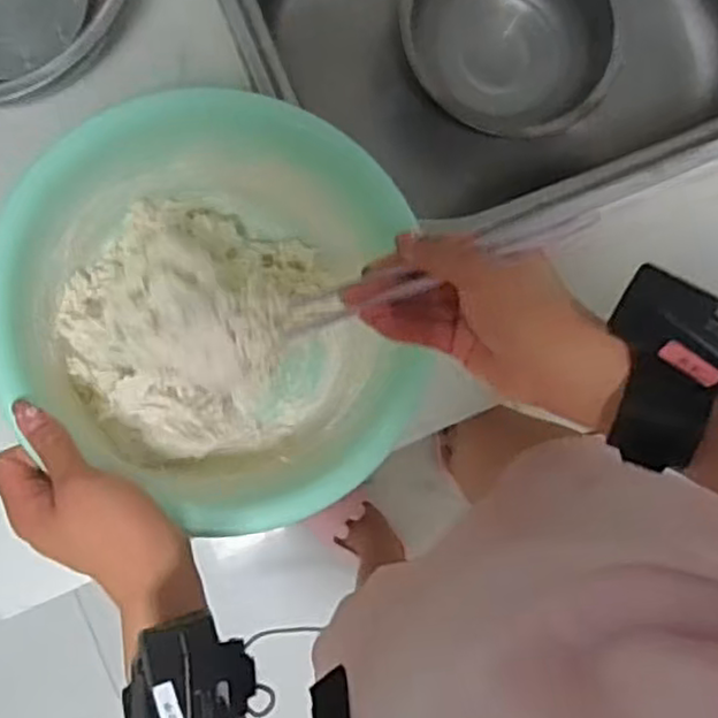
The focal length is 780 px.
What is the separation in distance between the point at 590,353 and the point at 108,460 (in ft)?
0.93

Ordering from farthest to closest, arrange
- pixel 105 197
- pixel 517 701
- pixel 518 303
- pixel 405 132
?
pixel 405 132
pixel 105 197
pixel 518 303
pixel 517 701

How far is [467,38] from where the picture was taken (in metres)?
0.76

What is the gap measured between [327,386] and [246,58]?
24.9 cm

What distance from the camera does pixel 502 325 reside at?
377 mm

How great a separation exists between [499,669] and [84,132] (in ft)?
1.20

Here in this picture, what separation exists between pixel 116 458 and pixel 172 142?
20.3 centimetres

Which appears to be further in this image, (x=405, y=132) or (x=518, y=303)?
(x=405, y=132)

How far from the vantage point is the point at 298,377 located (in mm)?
556

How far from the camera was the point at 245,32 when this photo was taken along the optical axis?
22.25 inches

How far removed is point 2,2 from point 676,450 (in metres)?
0.53

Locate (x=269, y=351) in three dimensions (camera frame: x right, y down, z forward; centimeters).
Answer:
(-4.9, -0.4, 42.8)

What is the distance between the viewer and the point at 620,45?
0.73 m

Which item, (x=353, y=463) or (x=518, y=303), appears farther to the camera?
(x=353, y=463)

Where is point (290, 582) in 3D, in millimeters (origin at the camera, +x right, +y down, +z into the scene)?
(-111, 362, 1265)

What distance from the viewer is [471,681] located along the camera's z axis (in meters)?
0.37

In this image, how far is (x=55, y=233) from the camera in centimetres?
46.2

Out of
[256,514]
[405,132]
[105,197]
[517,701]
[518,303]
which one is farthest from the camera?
[405,132]

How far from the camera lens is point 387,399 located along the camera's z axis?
0.47m

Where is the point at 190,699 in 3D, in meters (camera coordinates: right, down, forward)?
(-0.072, 0.144, 0.331)

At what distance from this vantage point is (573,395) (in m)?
0.36

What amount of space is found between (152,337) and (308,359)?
0.15 metres

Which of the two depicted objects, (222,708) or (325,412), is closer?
(222,708)
